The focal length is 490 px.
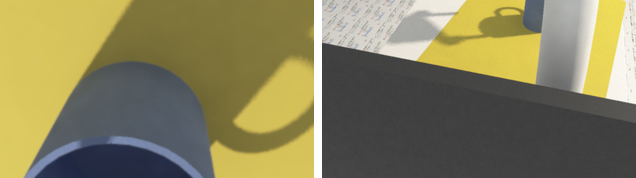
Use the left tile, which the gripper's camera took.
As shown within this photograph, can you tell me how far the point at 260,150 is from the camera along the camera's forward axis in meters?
0.280

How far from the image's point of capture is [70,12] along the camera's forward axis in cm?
25.6

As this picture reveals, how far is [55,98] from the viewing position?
27.3cm

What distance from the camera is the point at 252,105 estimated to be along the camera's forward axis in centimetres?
27.1
